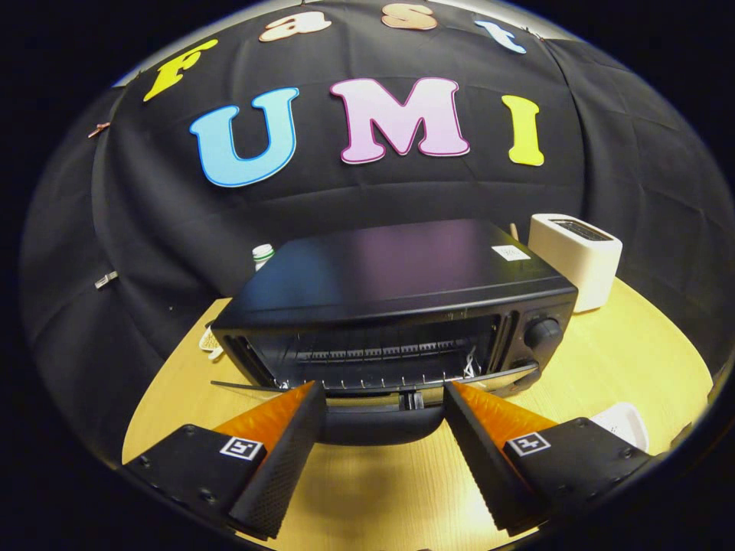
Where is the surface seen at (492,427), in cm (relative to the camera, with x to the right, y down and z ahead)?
(5.3, 7.5, 7.9)

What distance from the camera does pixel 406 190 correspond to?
2.139ft

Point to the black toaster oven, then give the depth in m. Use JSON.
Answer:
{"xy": [395, 307], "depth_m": 0.180}

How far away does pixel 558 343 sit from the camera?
0.17 m

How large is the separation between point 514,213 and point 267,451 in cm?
88.0

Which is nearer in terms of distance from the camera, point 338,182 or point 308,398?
point 308,398

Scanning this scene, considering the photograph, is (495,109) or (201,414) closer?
(201,414)

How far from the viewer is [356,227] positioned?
2.271 ft

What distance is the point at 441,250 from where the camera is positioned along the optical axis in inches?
10.31

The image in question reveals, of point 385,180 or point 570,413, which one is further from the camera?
point 385,180

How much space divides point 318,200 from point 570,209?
90.9 centimetres

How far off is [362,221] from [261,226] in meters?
0.29

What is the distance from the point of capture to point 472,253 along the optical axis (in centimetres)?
24.6

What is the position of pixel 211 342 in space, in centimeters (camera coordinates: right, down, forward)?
(-33.7, 15.8, 44.5)

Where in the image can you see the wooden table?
[640,345]

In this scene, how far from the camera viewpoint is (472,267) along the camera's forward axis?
21.8cm

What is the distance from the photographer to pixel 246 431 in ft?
0.26

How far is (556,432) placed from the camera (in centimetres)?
5.4

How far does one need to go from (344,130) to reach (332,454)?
0.76 metres
